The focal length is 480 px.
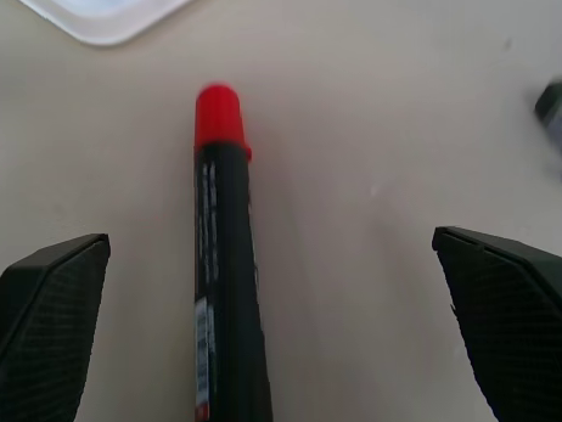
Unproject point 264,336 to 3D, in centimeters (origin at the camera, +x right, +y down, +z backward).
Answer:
(-0.5, 3.7, -14.3)

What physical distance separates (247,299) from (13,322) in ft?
0.263

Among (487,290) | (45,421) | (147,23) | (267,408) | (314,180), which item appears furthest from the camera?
(147,23)

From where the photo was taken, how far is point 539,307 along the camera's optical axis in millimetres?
72

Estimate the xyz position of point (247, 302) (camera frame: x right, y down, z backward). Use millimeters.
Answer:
(-10, 26, -135)

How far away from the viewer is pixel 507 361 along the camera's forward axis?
3.12 inches

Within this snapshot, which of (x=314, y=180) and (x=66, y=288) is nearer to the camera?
(x=66, y=288)

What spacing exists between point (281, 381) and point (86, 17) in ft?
0.572

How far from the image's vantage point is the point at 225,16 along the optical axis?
232 mm

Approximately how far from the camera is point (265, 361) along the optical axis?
0.131 metres

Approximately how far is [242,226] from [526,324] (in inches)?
3.51

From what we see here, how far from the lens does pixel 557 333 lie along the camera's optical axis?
0.069 m

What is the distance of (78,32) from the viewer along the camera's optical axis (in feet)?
0.706

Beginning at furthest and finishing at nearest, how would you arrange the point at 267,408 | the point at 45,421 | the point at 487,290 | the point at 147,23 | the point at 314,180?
the point at 147,23 → the point at 314,180 → the point at 267,408 → the point at 487,290 → the point at 45,421

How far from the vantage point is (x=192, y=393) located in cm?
13.2

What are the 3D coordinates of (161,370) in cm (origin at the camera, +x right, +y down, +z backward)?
(-3.4, 4.5, -13.4)

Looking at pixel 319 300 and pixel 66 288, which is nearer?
pixel 66 288

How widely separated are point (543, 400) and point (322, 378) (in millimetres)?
70

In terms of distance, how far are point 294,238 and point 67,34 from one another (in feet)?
0.523

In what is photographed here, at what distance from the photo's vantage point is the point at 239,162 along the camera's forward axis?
0.532ft

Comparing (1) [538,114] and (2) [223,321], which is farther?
(1) [538,114]

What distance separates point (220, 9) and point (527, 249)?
0.198 m

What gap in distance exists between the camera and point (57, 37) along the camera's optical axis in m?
0.226
